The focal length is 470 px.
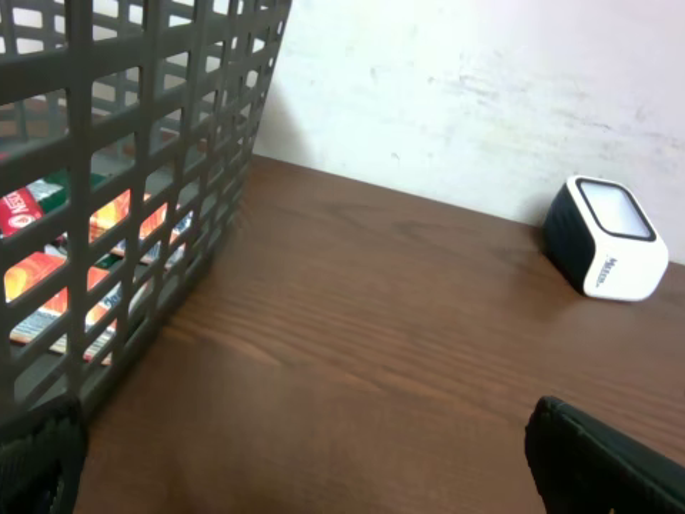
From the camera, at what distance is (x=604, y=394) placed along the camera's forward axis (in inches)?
14.90

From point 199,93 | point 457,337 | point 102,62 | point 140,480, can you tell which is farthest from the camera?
point 457,337

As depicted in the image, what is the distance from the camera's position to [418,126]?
22.02 inches

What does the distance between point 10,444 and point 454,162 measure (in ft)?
1.859

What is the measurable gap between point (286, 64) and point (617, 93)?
0.365 metres

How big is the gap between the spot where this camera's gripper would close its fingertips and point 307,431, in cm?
19.7

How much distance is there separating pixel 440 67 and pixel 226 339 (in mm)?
384

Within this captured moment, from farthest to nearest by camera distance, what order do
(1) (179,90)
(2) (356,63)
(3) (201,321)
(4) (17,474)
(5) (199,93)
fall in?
(2) (356,63)
(3) (201,321)
(5) (199,93)
(1) (179,90)
(4) (17,474)

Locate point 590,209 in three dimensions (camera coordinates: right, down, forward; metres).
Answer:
(0.253, -0.049, 0.497)

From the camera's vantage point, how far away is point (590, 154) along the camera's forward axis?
0.567m

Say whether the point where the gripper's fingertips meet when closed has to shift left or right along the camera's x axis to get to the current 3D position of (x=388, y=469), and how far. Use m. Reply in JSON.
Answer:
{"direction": "right", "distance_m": 0.036}

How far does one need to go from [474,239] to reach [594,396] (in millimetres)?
221

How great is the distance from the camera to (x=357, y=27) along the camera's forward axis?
505 mm

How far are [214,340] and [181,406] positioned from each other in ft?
0.191

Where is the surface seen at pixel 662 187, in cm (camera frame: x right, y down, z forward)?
(38.2, -8.3, 58.5)

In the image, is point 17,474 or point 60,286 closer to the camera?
point 17,474

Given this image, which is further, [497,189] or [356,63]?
[497,189]

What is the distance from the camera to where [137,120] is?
0.158 metres

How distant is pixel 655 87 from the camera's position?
1.714 ft

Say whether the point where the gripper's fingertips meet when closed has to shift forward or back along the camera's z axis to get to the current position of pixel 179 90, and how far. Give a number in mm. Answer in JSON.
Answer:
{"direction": "forward", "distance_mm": 86}

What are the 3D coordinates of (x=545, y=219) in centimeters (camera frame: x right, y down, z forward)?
(24.1, -4.5, 57.5)

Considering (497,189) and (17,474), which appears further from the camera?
(497,189)

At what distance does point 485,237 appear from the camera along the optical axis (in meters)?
0.556

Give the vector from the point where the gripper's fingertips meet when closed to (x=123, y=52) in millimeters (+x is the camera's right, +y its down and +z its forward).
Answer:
(-58, -96, 41)

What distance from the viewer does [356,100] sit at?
54.7 cm

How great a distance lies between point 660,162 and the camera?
0.567 meters

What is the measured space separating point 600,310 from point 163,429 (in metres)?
0.427
